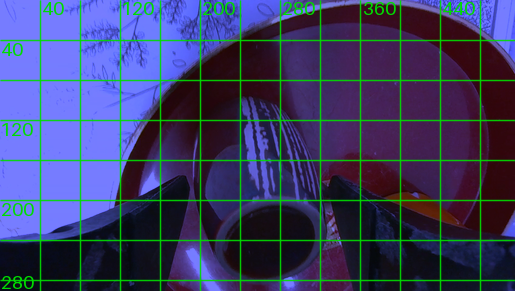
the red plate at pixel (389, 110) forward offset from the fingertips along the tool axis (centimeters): 5
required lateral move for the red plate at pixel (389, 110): right
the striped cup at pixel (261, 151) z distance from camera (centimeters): 11
